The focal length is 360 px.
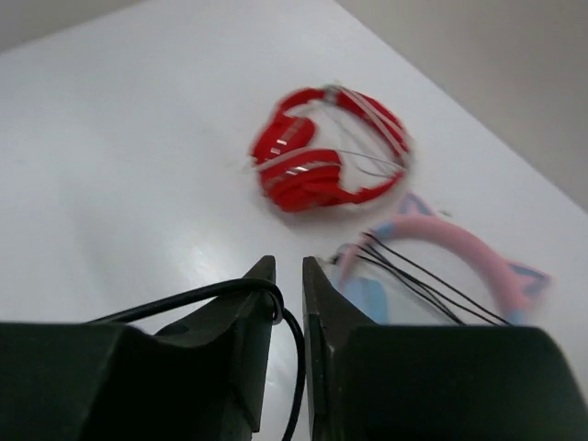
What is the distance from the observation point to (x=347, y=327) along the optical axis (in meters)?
0.08

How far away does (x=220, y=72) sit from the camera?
20.67 inches

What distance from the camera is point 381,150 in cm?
46.7

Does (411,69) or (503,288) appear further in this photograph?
(411,69)

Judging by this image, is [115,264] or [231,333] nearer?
[231,333]

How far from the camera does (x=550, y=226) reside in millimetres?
424

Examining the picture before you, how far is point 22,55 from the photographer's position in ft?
1.74

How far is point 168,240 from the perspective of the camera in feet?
1.32

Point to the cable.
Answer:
[297,340]

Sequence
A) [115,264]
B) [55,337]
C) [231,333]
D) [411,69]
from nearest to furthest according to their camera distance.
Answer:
[55,337]
[231,333]
[115,264]
[411,69]

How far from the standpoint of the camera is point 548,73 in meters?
0.39

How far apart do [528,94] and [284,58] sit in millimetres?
331

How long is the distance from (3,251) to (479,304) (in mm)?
517

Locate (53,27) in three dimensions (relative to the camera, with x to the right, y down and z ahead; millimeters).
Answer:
(-380, -292, 545)

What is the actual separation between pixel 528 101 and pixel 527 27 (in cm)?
8.3

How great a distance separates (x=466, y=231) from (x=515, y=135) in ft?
0.57

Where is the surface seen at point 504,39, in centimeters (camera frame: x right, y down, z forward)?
(23.0, -20.2, 40.5)

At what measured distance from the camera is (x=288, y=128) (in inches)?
15.06
